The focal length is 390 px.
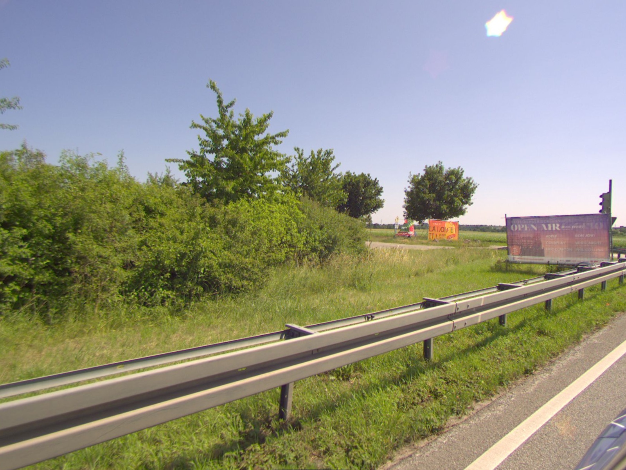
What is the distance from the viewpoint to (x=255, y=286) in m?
8.47

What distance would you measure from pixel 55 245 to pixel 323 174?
56.8 feet

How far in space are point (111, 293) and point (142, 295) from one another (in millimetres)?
749

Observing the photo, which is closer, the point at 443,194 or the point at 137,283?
the point at 137,283

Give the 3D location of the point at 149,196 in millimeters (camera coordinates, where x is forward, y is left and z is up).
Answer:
(8764, 3702, 850)

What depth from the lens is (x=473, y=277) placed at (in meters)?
12.6

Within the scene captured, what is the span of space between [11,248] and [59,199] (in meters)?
1.29

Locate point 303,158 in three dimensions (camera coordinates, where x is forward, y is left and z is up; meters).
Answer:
(22.69, 0.58, 4.33)

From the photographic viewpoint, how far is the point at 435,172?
188ft

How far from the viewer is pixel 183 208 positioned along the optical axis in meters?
9.42

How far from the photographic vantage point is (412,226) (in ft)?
166

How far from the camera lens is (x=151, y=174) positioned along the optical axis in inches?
496

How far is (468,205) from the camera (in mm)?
55427

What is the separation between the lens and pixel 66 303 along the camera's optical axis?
6.14 meters

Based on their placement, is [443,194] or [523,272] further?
[443,194]

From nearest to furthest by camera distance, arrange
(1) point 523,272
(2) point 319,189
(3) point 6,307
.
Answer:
(3) point 6,307
(1) point 523,272
(2) point 319,189

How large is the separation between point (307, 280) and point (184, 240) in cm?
300

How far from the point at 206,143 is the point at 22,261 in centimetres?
747

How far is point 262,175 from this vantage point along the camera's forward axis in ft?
44.6

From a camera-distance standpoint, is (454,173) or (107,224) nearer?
(107,224)

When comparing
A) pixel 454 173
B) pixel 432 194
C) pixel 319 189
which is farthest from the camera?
pixel 454 173

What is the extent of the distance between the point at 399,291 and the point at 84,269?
724cm

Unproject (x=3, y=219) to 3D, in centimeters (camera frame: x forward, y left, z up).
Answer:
(600, 479, 23)
